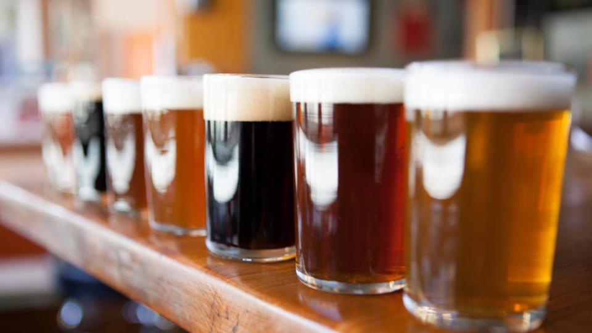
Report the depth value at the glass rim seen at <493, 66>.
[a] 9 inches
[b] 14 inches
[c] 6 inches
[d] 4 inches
[b] 14 inches
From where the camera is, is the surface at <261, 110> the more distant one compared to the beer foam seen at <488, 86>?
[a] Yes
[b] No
[a] Yes
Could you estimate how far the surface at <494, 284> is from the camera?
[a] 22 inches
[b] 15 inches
[b] 15 inches
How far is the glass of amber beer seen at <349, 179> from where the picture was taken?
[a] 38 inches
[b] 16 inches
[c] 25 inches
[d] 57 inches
[b] 16 inches
